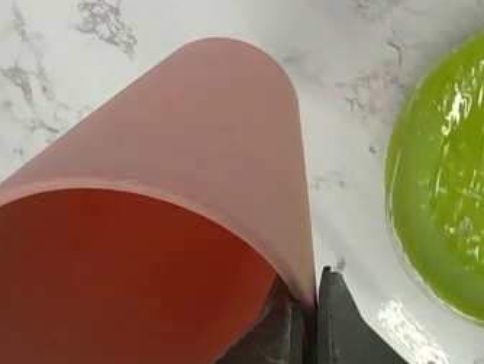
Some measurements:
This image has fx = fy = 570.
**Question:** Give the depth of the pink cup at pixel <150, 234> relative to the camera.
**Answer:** 0.192 m

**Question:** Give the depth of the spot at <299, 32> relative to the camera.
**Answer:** 0.310 m

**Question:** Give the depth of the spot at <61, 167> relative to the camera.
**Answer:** 0.115 m

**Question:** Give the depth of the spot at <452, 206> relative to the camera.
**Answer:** 0.266 m

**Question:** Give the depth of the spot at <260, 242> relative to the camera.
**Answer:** 0.111 m

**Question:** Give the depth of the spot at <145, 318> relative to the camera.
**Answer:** 0.173 m

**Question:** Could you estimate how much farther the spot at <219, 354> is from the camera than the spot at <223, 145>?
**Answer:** 0.028 m

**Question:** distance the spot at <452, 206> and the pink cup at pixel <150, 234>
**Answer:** 0.152 m

